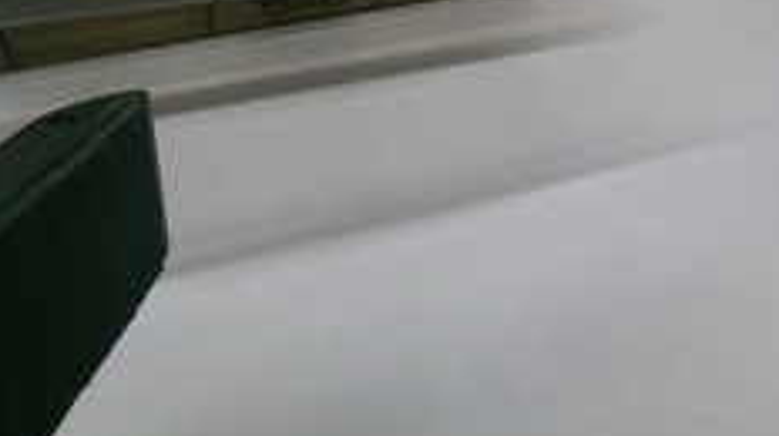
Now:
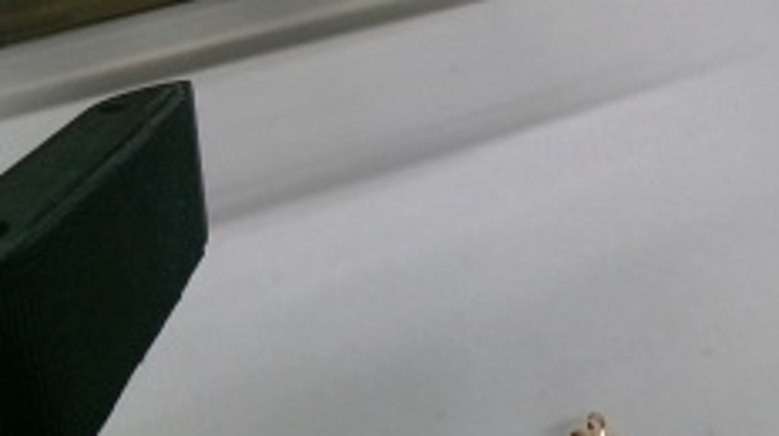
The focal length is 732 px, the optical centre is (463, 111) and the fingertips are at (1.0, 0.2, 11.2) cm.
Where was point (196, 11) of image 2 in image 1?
[217, 48]
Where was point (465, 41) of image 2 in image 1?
[479, 97]
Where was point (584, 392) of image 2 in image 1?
out of view
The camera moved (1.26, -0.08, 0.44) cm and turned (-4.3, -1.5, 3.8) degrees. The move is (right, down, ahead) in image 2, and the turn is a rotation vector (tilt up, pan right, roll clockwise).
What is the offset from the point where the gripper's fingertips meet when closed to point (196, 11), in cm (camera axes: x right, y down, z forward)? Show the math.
Match in image 1: (217, 48)
Lens distortion: small
Corrected for the turn = (217, 48) rotated by (4.3, 1.5, -3.8) degrees = (231, 9)
Shift in x = 231 - 196 = 35 px
Pixels from centre = 231 - 463 = -232 px
Depth = (focal length × move right - pixels from centre × move ahead) / shift = (732 × 1.26 - (-232) × 0.44) / 35 = (922.32 - (-102.08)) / 35 = 1024.4 / 35 = 29.3 cm
Right of the camera = (x - centre x) × depth / focal length = (196 - 463) × 29.3 / 732 = -10.7 cm
Down from the camera = (y - centre y) × depth / focal length = (11 - 111) × 29.3 / 732 = -4.0 cm
From the fingertips = (right, down, depth) - fingertips = (-10.7, -4.0, 29.3) - (1.0, 0.2, 11.2) = (-11.7, -4.2, 18.1) cm
If I closed now, would that point be between the fingertips? no
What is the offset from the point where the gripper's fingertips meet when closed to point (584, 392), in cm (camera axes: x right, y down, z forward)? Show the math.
Match in image 1: out of view, so can't triangulate
Depth by eye ≈ 19.5 cm
Right of the camera = (x - centre x) × depth / focal length = (584 - 463) × 19.5 / 732 = 3.2 cm
Down from the camera = (y - centre y) × depth / focal length = (392 - 111) × 19.5 / 732 = 7.5 cm
From the fingertips = (right, down, depth) - fingertips = (3.2, 7.5, 19.5) - (1.0, 0.2, 11.2) = (2.2, 7.3, 8.3) cm
If I closed now, would that point be between the fingertips? no
